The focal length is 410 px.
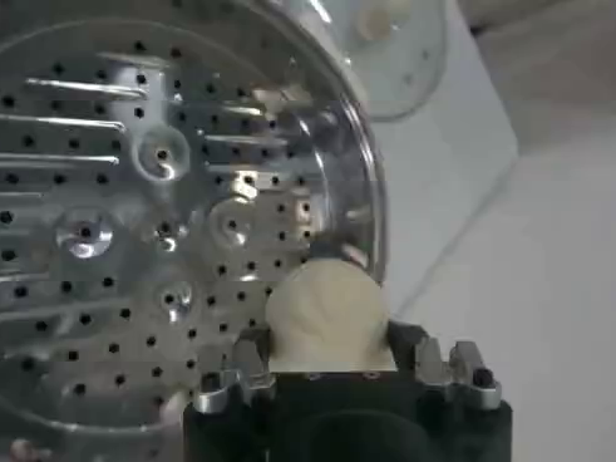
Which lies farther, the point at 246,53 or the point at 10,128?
the point at 246,53

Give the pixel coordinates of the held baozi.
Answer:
[326, 323]

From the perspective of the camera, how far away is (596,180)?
588mm

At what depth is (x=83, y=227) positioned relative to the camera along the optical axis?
0.876 ft

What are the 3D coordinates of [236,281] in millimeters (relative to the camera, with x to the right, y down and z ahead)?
(-56, 40, 322)

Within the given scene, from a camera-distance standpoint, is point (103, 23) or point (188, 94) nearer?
point (103, 23)

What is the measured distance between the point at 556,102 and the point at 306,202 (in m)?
0.726

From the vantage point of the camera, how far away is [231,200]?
0.319 m

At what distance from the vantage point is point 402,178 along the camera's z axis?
61.0cm

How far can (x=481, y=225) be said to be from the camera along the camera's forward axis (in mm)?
667

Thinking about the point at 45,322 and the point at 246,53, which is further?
the point at 246,53

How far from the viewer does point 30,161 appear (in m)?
0.250

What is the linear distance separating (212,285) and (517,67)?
1.070m

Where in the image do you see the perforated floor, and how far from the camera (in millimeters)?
[72,237], 264 millimeters

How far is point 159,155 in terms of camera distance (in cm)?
29.0

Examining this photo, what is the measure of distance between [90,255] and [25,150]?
2.92 inches

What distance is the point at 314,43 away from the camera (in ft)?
0.898

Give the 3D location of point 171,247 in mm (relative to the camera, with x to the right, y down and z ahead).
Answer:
(-99, 12, 296)

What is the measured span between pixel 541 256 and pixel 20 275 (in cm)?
56.7
